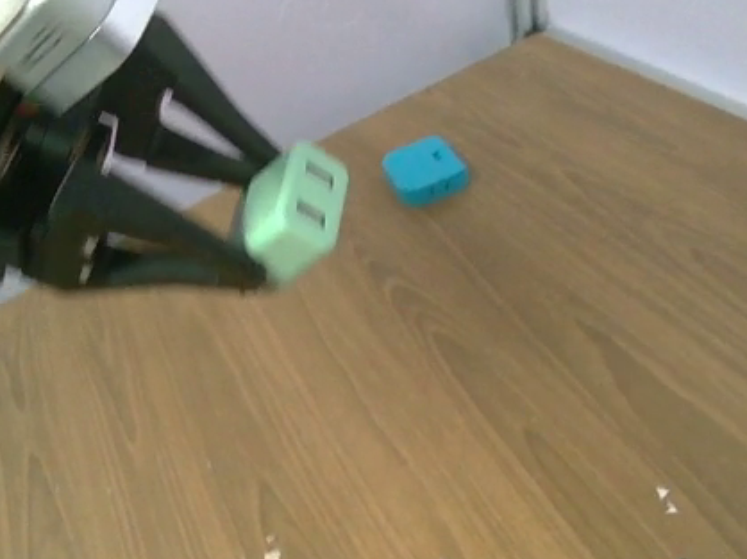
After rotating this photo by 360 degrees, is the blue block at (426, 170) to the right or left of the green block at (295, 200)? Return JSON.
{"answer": "right"}
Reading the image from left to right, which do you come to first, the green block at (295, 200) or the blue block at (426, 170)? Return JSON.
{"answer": "the green block"}
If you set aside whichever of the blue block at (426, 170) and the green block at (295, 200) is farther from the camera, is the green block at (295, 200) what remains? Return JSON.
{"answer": "yes"}
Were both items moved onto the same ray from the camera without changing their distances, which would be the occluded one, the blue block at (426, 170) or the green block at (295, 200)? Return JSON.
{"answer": "the blue block"}
